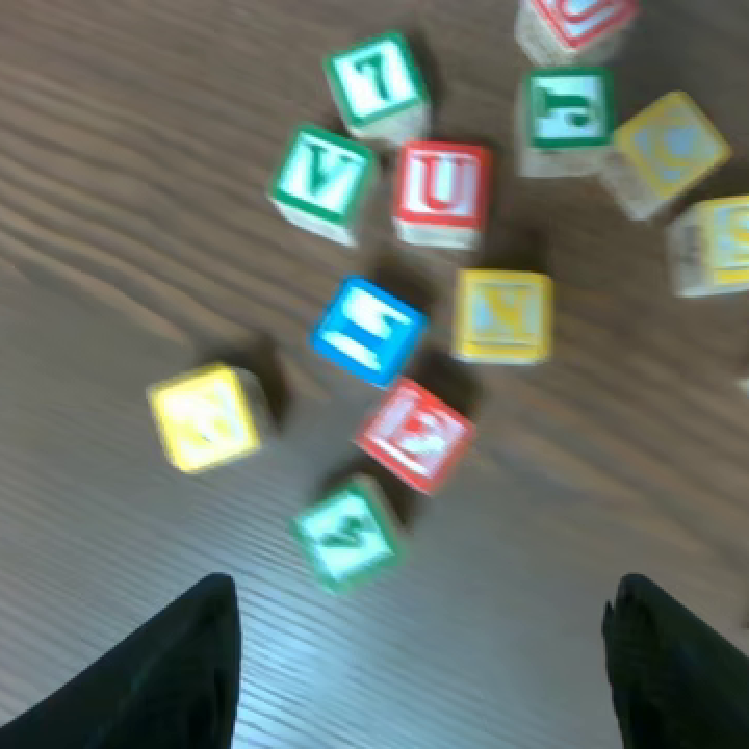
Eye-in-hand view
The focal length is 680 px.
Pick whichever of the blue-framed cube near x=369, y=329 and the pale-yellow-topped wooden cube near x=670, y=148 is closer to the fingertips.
the blue-framed cube

